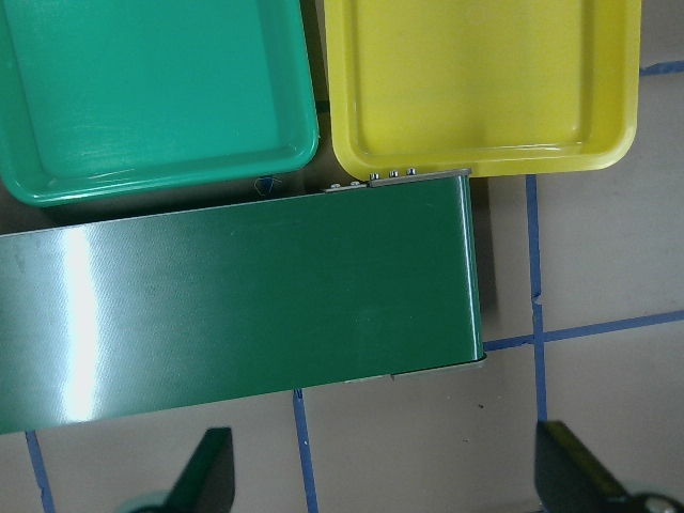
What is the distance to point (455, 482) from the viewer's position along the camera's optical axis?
0.50 m

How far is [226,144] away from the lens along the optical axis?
42.2cm

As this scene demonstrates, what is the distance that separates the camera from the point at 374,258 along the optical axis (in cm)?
38.2

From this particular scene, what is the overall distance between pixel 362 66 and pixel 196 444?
1.228 feet

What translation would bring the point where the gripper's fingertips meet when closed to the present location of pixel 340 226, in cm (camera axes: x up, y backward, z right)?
(8.1, -21.6, -1.7)

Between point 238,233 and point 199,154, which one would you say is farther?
point 199,154

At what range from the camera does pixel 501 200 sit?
45.5 centimetres

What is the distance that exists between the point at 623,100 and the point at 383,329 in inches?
11.16

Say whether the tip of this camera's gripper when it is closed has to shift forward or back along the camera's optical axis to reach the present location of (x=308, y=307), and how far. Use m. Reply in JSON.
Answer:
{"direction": "forward", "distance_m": 0.222}

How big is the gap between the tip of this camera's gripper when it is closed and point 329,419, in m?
0.33

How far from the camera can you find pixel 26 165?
1.301 ft

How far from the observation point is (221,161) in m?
0.41

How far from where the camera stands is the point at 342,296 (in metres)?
0.38

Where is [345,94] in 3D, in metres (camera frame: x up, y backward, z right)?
(0.129, -0.400, -0.002)

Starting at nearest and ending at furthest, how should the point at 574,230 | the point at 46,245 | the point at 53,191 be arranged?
the point at 46,245, the point at 53,191, the point at 574,230

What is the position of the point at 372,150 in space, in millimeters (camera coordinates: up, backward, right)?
(91, -434, 22)

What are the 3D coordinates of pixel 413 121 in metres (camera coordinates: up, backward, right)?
(0.116, -0.434, 0.057)

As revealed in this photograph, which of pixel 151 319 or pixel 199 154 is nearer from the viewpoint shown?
pixel 151 319

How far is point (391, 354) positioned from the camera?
393 mm

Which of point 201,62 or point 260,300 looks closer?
point 260,300

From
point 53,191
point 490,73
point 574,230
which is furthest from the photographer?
point 574,230

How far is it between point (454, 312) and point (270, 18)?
0.929 feet

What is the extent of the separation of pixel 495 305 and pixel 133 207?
1.115 feet

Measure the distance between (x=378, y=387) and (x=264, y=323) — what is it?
151 millimetres

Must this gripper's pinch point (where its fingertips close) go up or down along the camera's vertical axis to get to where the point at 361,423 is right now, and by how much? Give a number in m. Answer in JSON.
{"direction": "down", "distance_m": 0.104}

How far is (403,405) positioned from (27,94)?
42.6 centimetres

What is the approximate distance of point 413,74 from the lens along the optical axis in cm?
42.8
